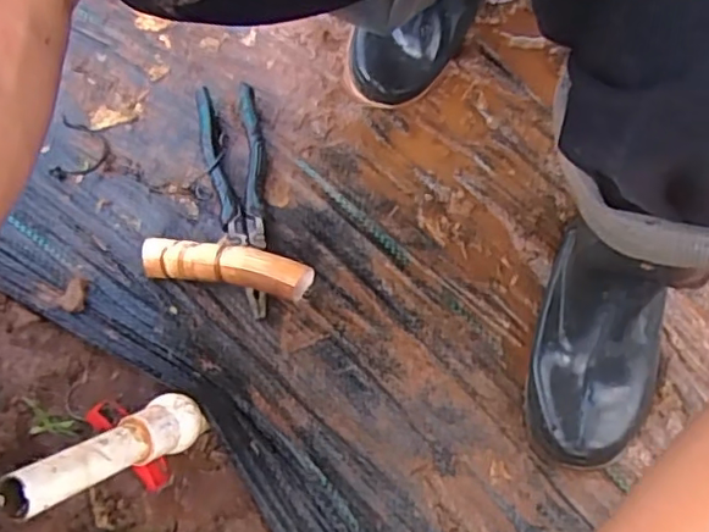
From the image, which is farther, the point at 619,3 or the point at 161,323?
the point at 161,323

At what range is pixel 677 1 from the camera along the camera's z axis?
6.99 inches

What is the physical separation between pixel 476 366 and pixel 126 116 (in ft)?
1.30

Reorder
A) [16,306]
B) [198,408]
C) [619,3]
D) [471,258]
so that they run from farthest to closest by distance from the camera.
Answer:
1. [471,258]
2. [16,306]
3. [198,408]
4. [619,3]

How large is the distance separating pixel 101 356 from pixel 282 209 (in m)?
0.19

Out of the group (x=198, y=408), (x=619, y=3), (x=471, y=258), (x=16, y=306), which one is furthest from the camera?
(x=471, y=258)

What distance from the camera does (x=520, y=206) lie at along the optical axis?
610mm

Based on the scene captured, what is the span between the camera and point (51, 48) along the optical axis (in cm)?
30.8

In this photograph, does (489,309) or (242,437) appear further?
(489,309)

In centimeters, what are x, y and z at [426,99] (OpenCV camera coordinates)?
(6.9, -16.0, 65.2)

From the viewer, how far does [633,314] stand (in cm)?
51.1

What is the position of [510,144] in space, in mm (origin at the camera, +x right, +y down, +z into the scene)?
(146, -114, 638)

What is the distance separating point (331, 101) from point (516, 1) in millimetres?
227

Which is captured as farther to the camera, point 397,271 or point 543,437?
point 397,271

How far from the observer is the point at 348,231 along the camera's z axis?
1.964ft

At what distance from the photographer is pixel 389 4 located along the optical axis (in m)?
0.47

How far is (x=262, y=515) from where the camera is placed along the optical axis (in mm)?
482

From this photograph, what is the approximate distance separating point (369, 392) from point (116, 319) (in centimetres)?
20.8

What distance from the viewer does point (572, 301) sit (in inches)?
20.59

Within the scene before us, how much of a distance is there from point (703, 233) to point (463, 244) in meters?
0.30

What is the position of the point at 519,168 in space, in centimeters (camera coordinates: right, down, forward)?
(15.2, -9.0, 62.7)

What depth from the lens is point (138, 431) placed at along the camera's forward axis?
0.43 m

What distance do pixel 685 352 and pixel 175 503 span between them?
42.4cm
